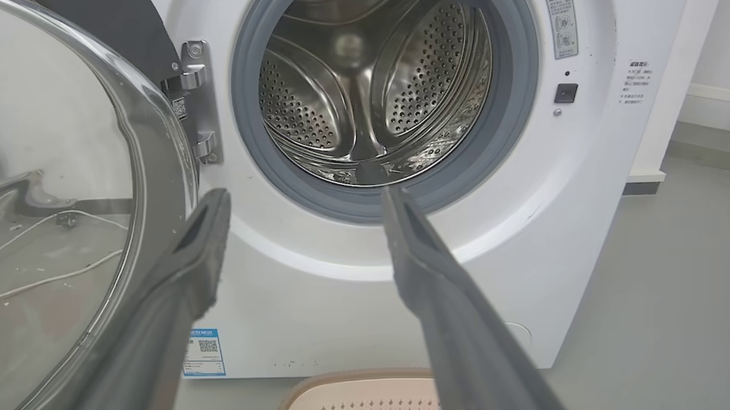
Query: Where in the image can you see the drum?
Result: (364, 75)
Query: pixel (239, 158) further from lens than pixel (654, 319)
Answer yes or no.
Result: No.
